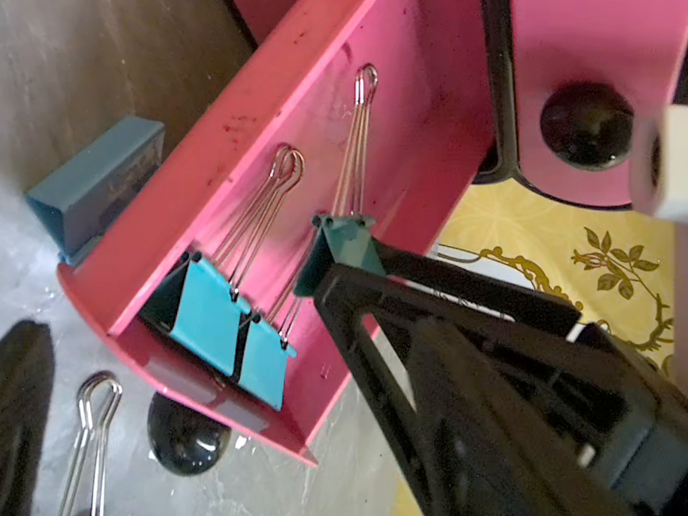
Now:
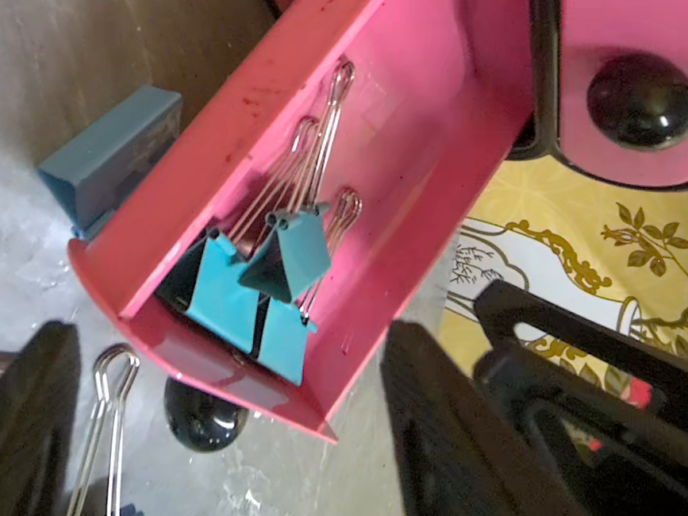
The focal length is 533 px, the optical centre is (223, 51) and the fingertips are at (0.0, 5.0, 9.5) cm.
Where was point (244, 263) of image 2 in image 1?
[225, 285]
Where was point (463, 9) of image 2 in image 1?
[425, 42]
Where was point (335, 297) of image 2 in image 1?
[313, 321]
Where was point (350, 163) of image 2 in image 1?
[324, 188]
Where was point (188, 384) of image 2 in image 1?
[173, 400]
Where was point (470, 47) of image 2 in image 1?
[433, 77]
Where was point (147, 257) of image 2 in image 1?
[134, 276]
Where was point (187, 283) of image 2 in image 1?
[170, 306]
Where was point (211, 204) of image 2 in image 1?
[193, 225]
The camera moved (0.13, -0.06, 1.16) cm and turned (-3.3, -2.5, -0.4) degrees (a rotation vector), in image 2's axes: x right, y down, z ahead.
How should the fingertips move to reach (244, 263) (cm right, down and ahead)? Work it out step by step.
In image 1: (225, 285)
Lens distortion: small, but non-square pixels can throw off triangulation
Depth ≈ 18.6 cm
Right of the camera ≈ 0.8 cm
Down from the camera ≈ 6.9 cm
Offset = (right, down, depth) - fingertips = (0.8, 6.9, 18.6) - (0.0, 5.0, 9.5) = (0.8, 1.9, 9.1) cm
Is that point where the fingertips would close? no
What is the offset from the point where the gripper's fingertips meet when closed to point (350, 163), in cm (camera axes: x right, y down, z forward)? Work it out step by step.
In image 1: (324, 188)
Lens distortion: small
Corrected for the turn = (324, 188) rotated by (3.3, 2.5, 0.4) degrees = (346, 158)
Parallax in y = 158 - 163 = -5 px, too small to triangulate
Depth ≈ 23.8 cm
Right of the camera ≈ 5.7 cm
Down from the camera ≈ 4.7 cm
Offset = (right, down, depth) - fingertips = (5.7, 4.7, 23.8) - (0.0, 5.0, 9.5) = (5.7, -0.3, 14.3) cm
Is that point where the fingertips would close? no
